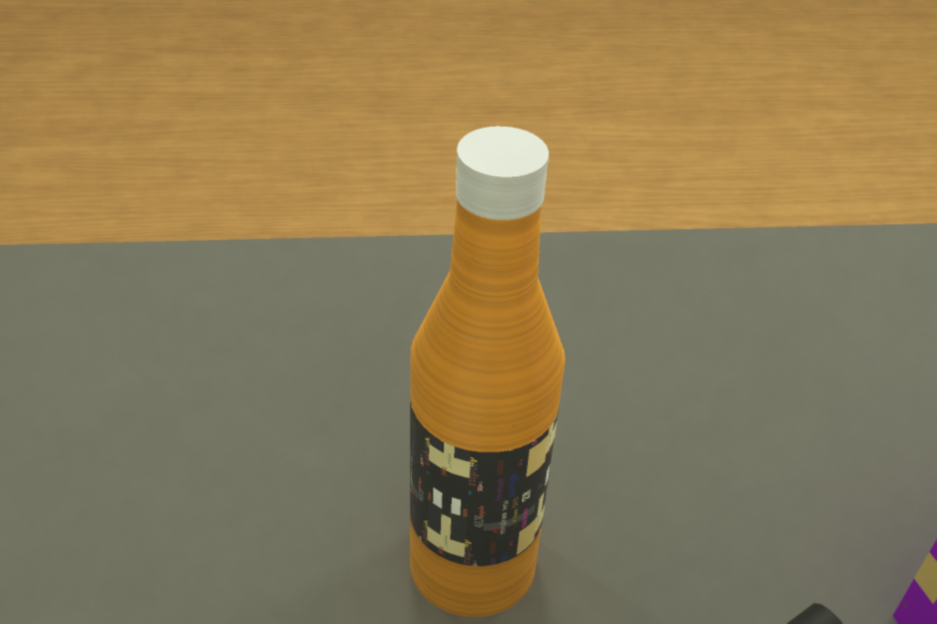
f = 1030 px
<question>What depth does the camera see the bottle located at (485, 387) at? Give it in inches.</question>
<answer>Around 14.7 inches</answer>
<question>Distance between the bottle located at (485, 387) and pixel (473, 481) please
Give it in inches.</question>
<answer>Around 2.0 inches</answer>
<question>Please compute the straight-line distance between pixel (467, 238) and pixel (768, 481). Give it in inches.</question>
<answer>Around 10.6 inches</answer>
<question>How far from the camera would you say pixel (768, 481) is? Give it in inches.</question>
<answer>Around 21.1 inches</answer>
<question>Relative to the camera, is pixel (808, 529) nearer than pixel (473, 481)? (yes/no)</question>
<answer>No</answer>
